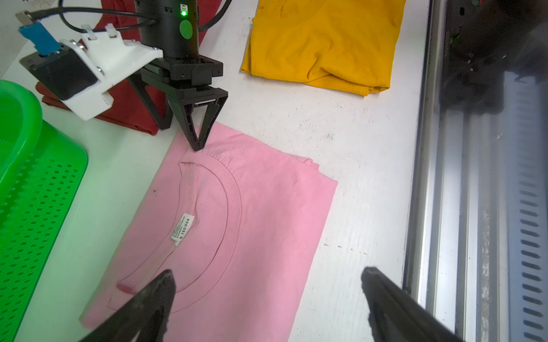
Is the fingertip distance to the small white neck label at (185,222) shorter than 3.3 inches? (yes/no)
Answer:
no
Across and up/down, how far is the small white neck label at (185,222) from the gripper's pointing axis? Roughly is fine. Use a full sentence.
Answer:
The alignment correction needed for the small white neck label at (185,222) in the gripper's own frame is 11 centimetres to the left and 8 centimetres down.
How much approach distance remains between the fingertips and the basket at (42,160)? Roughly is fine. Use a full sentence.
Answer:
The along-axis distance from the fingertips to the basket at (42,160) works out to 14 centimetres.
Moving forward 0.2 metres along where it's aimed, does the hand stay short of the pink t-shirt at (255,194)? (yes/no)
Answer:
no
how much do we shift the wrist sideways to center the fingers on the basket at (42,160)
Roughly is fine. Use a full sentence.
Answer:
The left/right displacement of the basket at (42,160) relative to the tool tip is 26 centimetres to the left.
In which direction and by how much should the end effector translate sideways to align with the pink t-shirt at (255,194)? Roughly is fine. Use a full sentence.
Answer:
Seen from the wrist camera, the pink t-shirt at (255,194) is offset from the fingertips by 2 centimetres to the left.
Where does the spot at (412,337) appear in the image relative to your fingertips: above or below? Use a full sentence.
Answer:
In the image, the spot at (412,337) is below the fingertips.
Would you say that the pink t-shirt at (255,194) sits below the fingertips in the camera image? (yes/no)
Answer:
No.
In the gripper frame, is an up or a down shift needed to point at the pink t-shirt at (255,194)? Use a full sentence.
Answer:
In the tool frame, the vertical direction toward the pink t-shirt at (255,194) is down.
